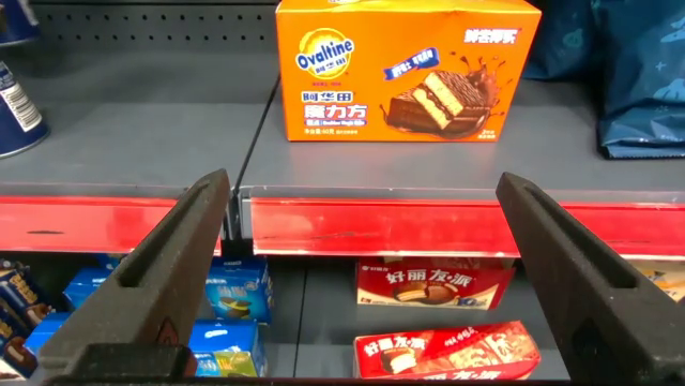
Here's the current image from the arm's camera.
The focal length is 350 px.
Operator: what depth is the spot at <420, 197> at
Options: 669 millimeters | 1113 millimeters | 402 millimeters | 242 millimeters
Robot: 242 millimeters
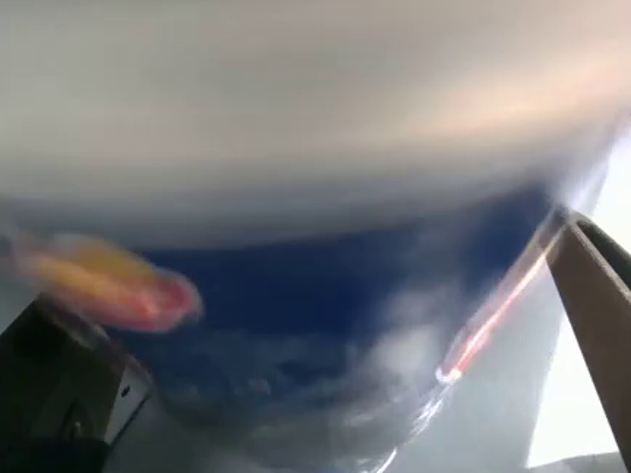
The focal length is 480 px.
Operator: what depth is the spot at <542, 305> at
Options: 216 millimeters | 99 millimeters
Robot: 216 millimeters
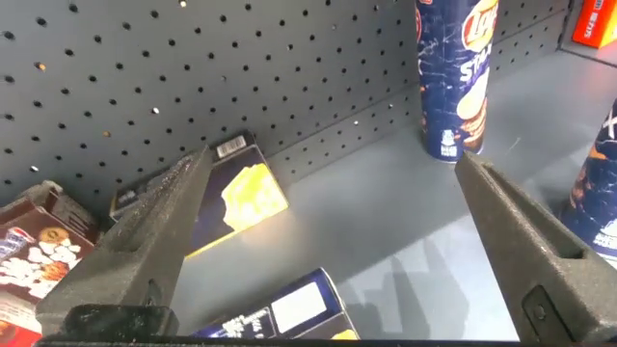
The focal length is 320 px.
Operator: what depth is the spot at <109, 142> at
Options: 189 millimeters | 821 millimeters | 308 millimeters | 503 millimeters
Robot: 308 millimeters
